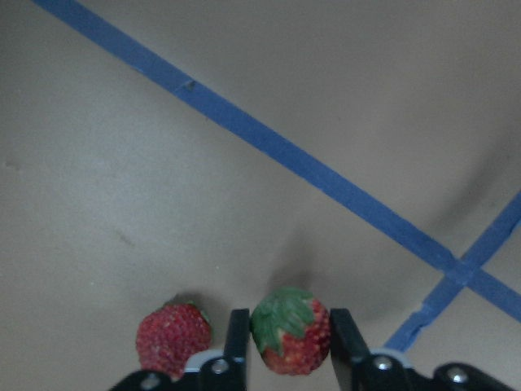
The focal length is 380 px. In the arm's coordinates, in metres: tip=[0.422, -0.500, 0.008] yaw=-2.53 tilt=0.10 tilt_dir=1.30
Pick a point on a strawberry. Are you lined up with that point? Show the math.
Strawberry: pixel (290, 321)
Going straight down, the gripper lands at: (290, 332)
Error right in the picture: about 0.000 m
Error up in the picture: about 0.018 m
Picture right, in the arm's axes = (cos(yaw), sin(yaw)) = (cos(-2.53), sin(-2.53)) = (-0.819, -0.574)
Picture up, in the arm's axes = (-sin(yaw), cos(yaw)) = (0.574, -0.819)
Move = error right * picture right + error up * picture up = 0.000 * (-0.819, -0.574) + 0.018 * (0.574, -0.819) = (0.010, -0.015) m
Target = tip + move = (0.422, -0.500) + (0.010, -0.015) = (0.432, -0.515) m
Length of the move = sqrt(0.010^2 + (-0.015)^2) = 0.018 m
Lined up (within 0.02 m)? 0.018 < 0.02, so yes
